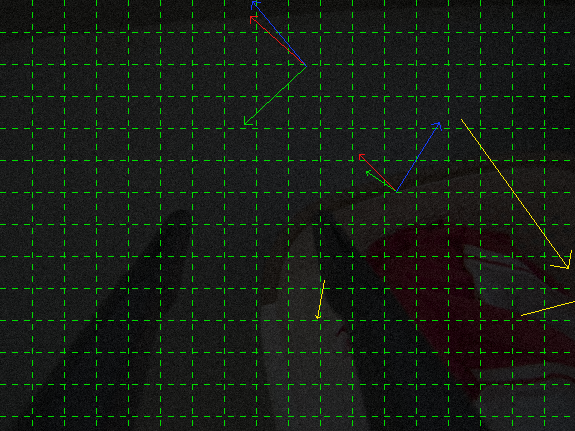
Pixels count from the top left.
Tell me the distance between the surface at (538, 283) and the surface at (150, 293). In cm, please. approx 33.2cm
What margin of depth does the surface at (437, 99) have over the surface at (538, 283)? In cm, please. 15.3cm.
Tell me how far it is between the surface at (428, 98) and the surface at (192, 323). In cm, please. Somewhere around 41.6cm.
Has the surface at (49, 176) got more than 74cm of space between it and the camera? Nope.
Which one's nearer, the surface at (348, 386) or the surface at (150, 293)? I'd say the surface at (150, 293).
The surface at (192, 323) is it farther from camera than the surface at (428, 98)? Nope.
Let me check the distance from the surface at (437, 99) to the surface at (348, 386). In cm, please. Looks like 37.7cm.
